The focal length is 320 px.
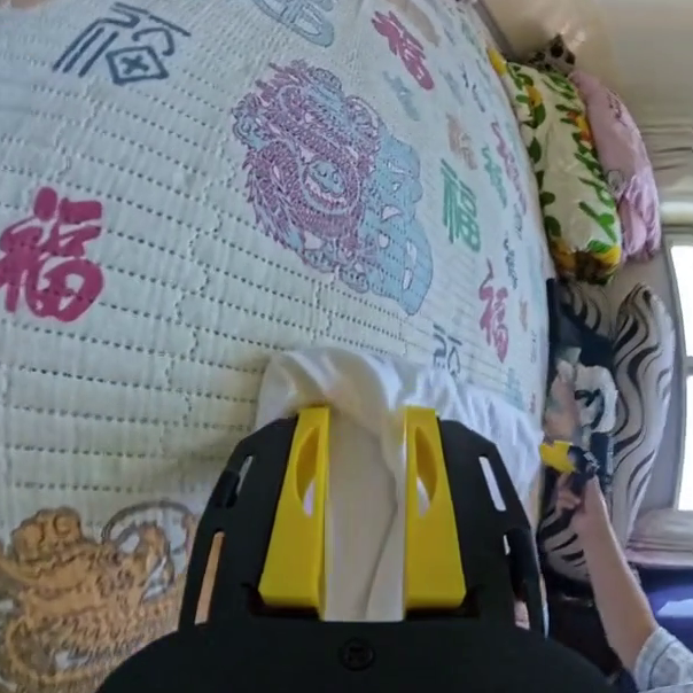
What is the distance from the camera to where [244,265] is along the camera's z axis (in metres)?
0.14

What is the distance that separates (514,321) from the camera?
44.5 cm

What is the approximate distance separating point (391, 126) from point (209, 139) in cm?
17.7

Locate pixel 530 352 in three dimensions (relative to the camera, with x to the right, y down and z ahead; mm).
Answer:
(334, 2, 532)

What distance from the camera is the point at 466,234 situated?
325mm

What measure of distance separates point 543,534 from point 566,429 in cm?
27.3

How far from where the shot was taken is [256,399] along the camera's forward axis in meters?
0.14

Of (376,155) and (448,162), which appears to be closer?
(376,155)

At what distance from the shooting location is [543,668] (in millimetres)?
30

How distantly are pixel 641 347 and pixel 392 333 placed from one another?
1.01 metres

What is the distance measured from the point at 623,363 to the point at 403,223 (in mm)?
942

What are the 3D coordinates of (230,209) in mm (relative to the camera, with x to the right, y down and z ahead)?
(-53, -63, 137)

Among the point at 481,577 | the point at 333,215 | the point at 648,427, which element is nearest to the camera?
the point at 481,577

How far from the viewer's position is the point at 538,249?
710 mm

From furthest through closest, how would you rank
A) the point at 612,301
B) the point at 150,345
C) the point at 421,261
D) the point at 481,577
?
the point at 612,301, the point at 421,261, the point at 150,345, the point at 481,577

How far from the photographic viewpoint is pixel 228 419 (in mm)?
131

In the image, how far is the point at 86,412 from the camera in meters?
0.09

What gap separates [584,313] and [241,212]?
118.0cm

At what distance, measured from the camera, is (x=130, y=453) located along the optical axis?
3.93 inches

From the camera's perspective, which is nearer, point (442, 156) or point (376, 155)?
point (376, 155)

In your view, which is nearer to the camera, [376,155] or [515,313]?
[376,155]

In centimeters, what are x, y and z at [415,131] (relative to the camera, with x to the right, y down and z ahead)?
(6.2, -21.1, 27.5)

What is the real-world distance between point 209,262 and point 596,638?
992mm
